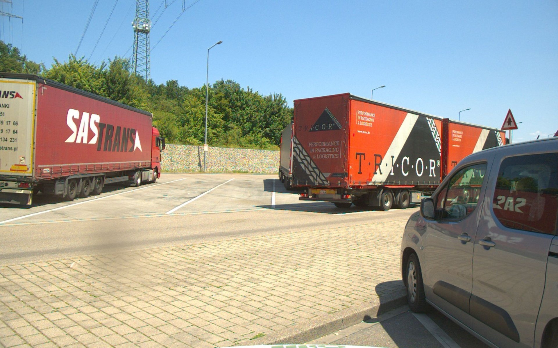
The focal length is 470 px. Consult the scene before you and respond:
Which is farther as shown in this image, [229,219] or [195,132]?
[195,132]

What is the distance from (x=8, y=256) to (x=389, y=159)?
46.1 feet

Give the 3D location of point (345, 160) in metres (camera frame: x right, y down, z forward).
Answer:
(2.17, -0.36, 16.27)

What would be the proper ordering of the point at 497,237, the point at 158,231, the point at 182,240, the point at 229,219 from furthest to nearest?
the point at 229,219 > the point at 158,231 > the point at 182,240 > the point at 497,237

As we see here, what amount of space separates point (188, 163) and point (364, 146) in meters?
32.7

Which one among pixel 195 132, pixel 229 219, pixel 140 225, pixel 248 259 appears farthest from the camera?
pixel 195 132

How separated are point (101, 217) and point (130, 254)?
751cm

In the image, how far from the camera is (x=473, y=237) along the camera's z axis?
12.6ft

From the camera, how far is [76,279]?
5.73m

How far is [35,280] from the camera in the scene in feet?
18.4

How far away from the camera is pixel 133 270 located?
20.4 ft

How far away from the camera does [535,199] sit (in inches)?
130

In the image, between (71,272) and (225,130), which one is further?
(225,130)

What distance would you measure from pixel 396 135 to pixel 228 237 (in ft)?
35.6

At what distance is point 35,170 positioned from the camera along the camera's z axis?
14.8 meters

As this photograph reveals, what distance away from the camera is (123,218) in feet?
45.7

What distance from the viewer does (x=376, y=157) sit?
17662mm

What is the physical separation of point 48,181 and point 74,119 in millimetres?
2469

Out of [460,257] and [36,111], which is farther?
[36,111]

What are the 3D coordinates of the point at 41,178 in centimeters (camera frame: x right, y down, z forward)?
(-775, 22, 1502)

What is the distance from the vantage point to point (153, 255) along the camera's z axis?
722cm

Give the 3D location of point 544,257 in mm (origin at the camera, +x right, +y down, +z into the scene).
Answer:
(1663, 528, 2994)

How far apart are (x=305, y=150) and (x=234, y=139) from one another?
3834 cm
